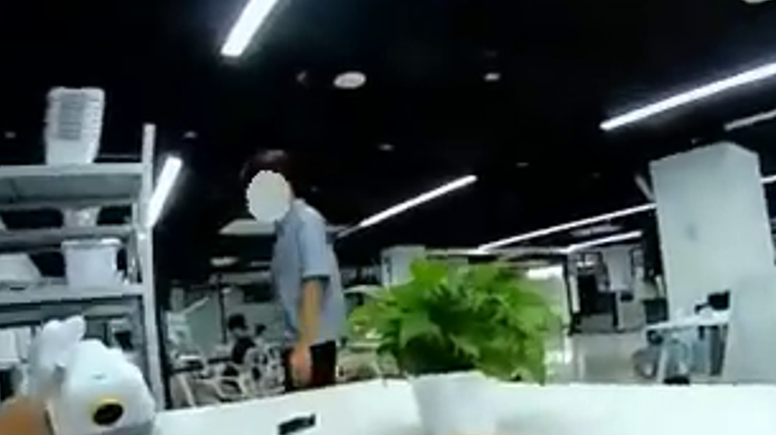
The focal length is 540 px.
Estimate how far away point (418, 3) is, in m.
2.713
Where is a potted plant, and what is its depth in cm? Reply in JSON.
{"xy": [454, 321], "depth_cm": 88.3}
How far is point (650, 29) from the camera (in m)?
2.972
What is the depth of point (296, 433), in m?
1.115
